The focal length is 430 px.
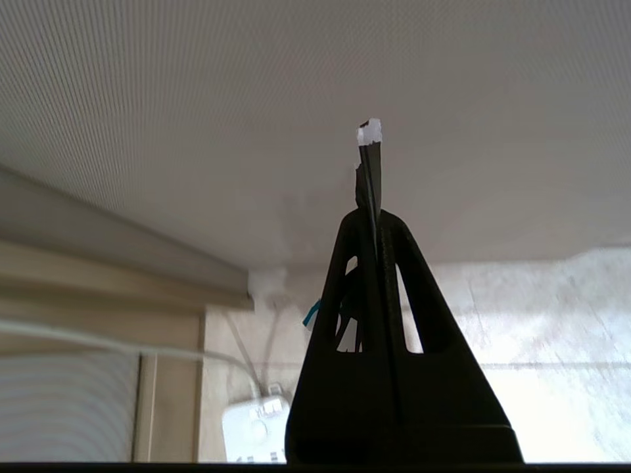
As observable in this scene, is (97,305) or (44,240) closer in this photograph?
(44,240)

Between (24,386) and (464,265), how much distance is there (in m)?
0.461

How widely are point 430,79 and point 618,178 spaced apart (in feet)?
0.543

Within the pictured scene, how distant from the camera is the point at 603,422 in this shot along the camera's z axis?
1.543 feet

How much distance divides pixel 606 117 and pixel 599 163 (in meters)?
0.056

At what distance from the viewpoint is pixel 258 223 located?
329 millimetres

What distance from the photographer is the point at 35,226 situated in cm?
23.9

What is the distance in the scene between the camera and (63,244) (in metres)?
0.260

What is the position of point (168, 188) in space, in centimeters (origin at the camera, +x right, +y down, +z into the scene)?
(-8.5, -2.8, 25.2)

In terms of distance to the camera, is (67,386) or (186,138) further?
(67,386)

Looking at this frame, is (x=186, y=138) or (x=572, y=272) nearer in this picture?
(x=186, y=138)

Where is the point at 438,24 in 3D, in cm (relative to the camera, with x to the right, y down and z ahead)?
(3.6, -6.2, 12.3)

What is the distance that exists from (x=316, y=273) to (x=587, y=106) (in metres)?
0.427

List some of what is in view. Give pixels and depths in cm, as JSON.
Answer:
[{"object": "beige panel", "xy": [335, 98], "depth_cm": 16.2}]

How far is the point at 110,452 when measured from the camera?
1.375 feet

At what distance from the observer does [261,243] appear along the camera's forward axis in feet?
1.317

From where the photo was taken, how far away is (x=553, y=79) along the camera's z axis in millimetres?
149

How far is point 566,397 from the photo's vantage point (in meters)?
0.483
